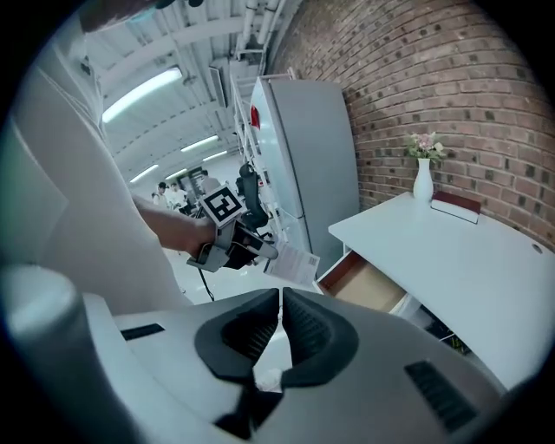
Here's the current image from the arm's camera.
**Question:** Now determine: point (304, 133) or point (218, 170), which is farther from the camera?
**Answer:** point (218, 170)

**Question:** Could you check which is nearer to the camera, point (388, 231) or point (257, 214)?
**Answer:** point (388, 231)

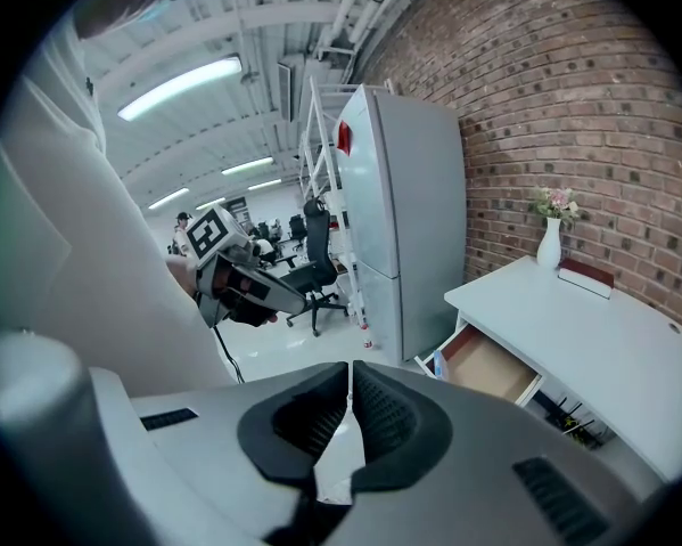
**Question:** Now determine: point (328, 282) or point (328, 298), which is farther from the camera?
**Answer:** point (328, 298)

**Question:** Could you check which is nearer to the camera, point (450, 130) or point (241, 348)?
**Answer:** point (450, 130)

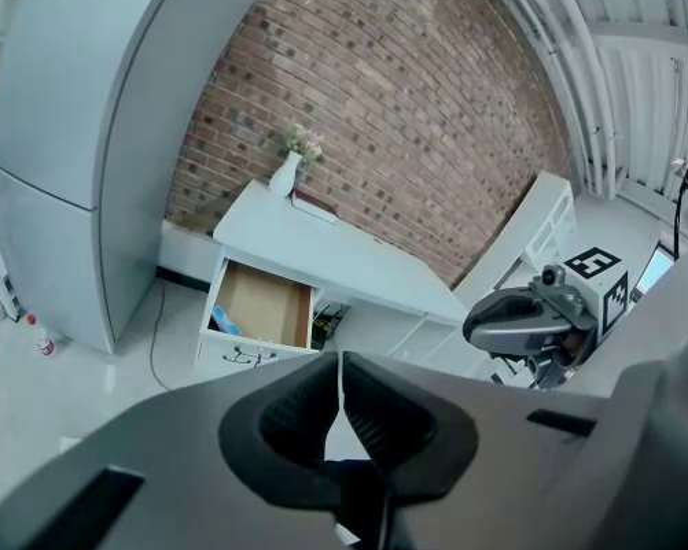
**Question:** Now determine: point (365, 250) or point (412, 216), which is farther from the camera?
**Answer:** point (412, 216)

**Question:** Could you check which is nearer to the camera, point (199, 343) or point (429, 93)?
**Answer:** point (199, 343)

